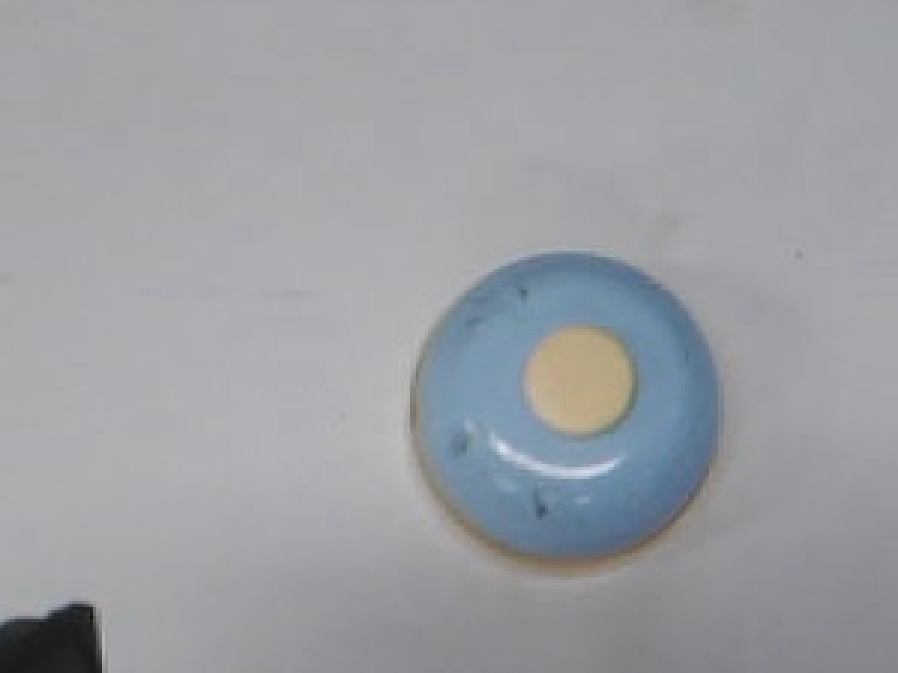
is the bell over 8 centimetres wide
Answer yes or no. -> No
